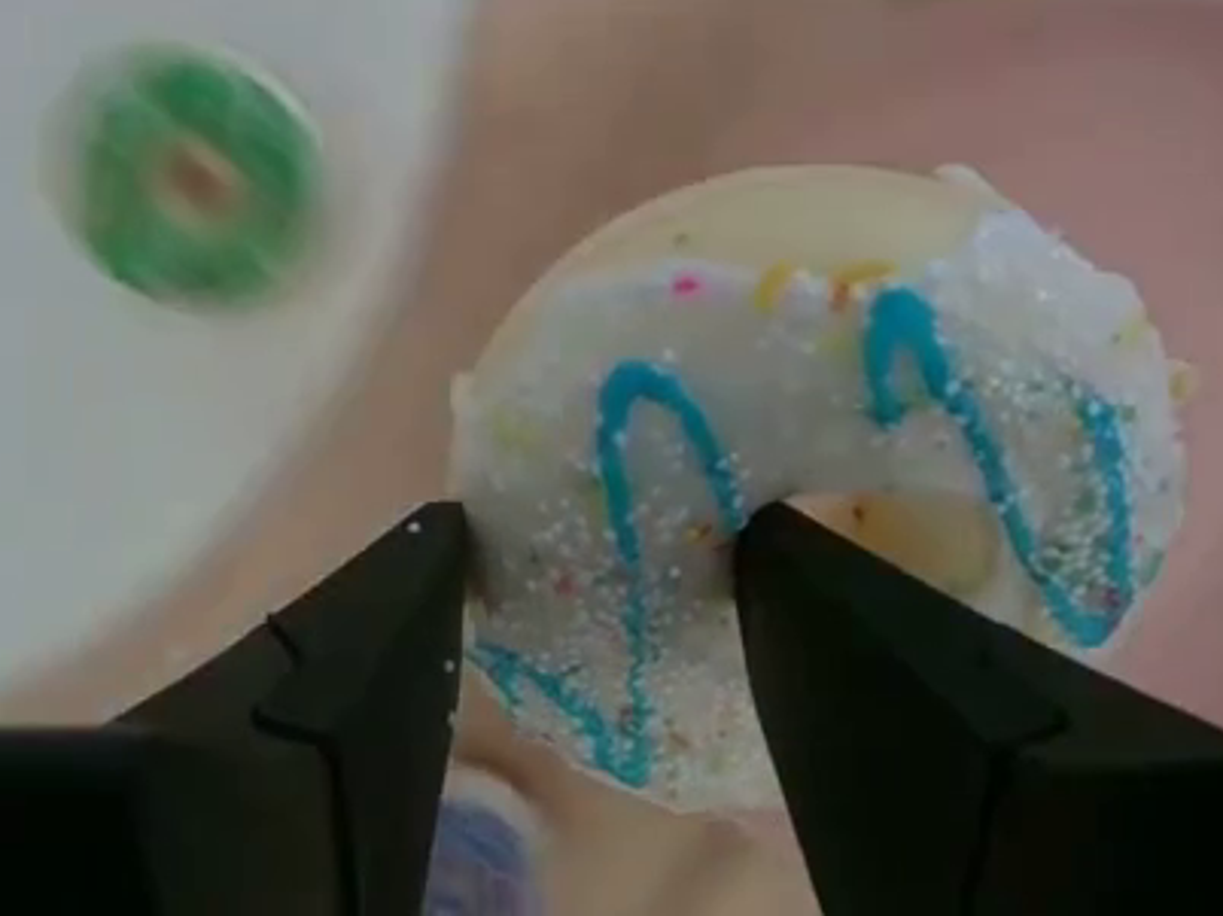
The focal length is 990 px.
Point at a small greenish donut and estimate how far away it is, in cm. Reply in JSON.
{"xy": [196, 156], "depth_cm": 19.1}
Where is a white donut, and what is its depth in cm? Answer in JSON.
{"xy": [825, 333], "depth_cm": 8.9}
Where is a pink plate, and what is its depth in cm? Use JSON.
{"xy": [1169, 123], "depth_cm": 19.6}
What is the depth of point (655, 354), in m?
0.09
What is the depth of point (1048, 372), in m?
0.09
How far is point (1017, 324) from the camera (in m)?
0.09
